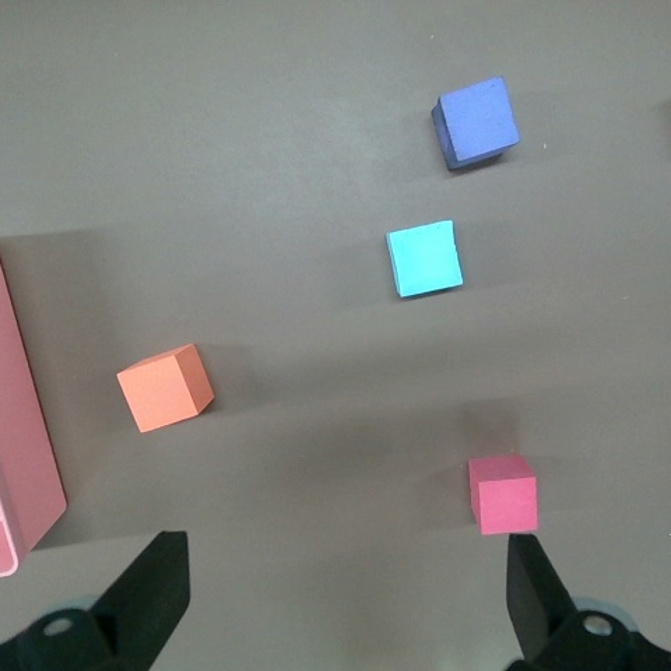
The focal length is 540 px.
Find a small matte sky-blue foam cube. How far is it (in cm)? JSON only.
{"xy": [422, 250], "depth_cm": 49.8}
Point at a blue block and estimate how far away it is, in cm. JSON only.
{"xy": [474, 125], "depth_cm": 47.5}
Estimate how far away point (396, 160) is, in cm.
54.0
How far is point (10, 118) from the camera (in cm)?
52.4
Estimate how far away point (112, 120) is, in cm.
52.7
